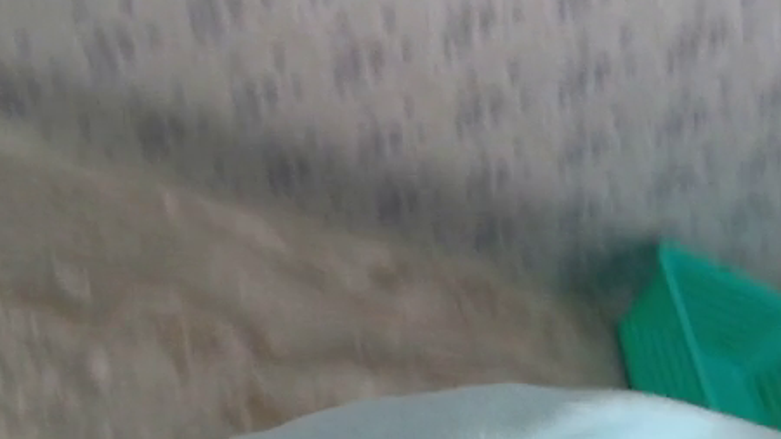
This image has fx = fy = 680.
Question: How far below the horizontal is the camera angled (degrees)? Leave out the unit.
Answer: 39

